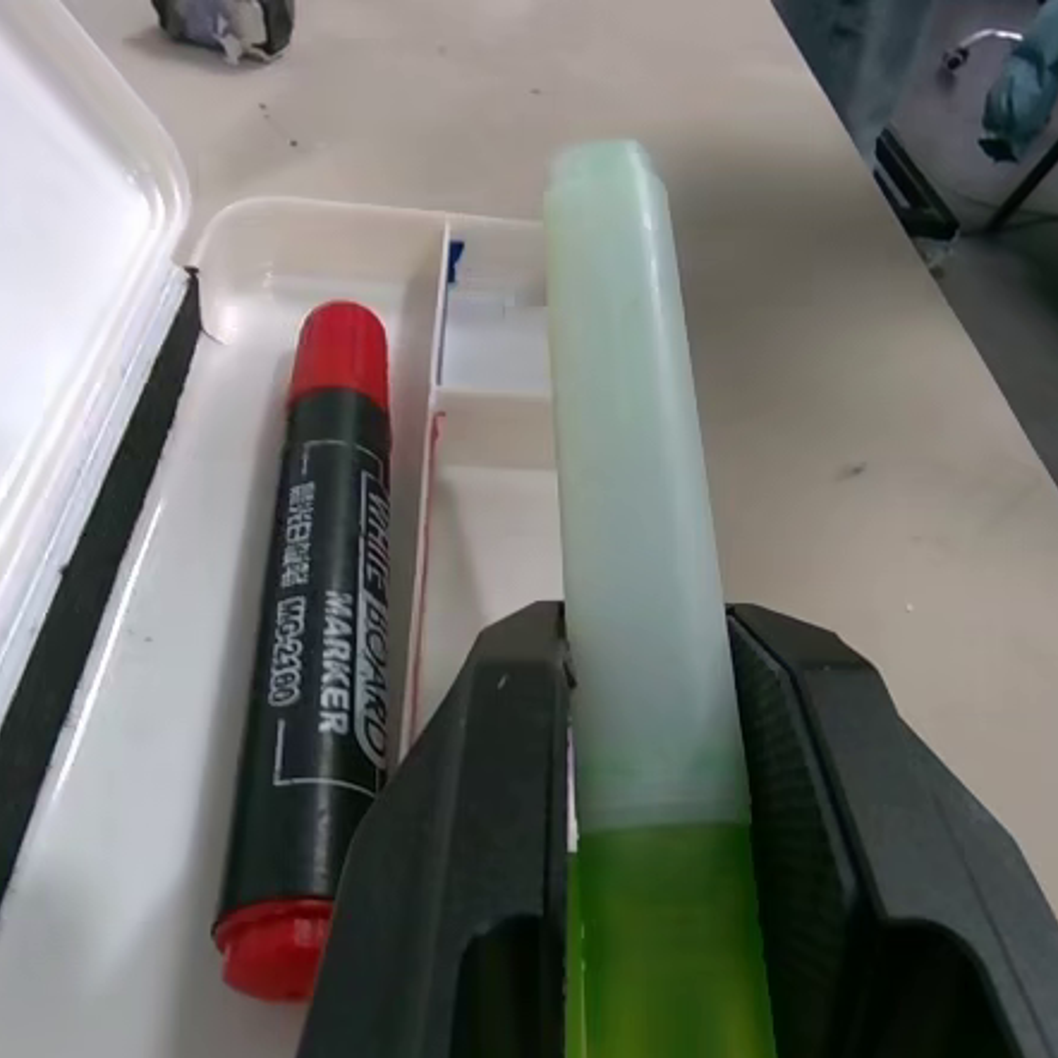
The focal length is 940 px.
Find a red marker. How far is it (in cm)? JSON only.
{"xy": [305, 716], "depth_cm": 11.7}
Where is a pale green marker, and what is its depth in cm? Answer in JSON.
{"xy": [630, 551], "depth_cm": 9.2}
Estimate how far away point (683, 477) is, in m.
0.10
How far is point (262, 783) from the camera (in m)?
0.11
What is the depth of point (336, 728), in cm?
11.7
